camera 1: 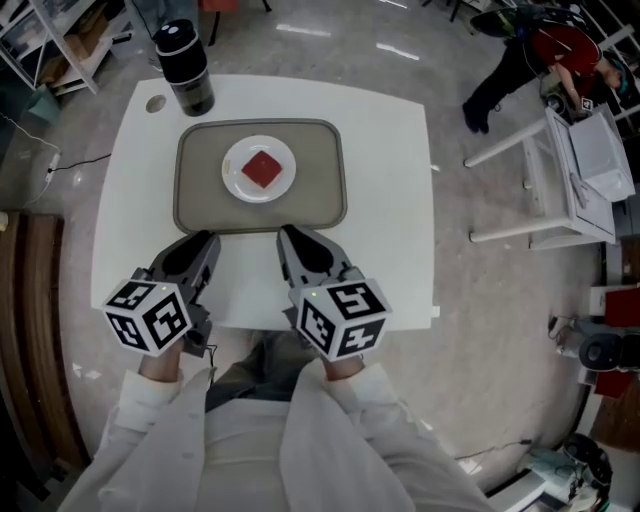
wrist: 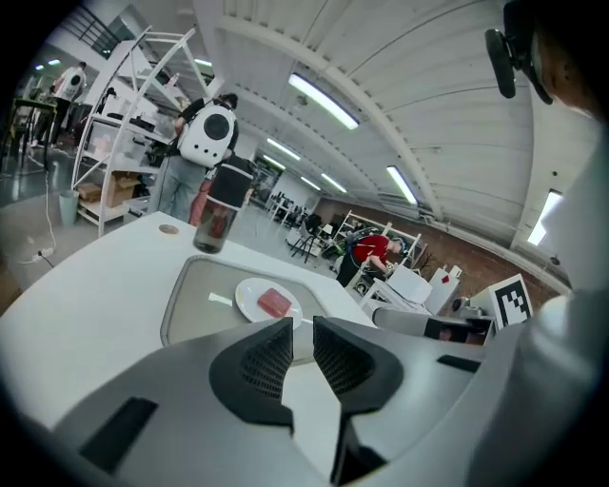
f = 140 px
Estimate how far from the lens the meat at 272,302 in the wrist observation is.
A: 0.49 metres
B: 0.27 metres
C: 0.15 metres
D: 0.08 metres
B

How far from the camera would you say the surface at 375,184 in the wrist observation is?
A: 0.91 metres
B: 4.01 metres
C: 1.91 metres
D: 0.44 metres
B

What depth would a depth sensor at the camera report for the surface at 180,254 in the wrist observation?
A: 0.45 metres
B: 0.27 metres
B

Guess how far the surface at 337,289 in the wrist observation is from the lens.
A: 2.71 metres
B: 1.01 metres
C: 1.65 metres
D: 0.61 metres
D

